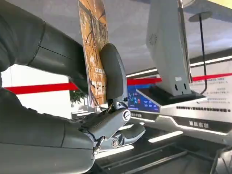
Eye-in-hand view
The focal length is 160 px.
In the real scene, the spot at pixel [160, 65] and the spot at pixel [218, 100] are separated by 462 cm, point to point.
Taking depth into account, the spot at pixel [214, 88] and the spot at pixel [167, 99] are 468 cm apart.
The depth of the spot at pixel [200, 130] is 544 cm.
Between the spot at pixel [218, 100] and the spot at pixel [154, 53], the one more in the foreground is the spot at pixel [154, 53].
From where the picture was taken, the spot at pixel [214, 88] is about 497 cm away.
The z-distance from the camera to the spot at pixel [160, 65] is 128 cm.
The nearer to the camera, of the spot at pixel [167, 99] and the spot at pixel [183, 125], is the spot at pixel [167, 99].
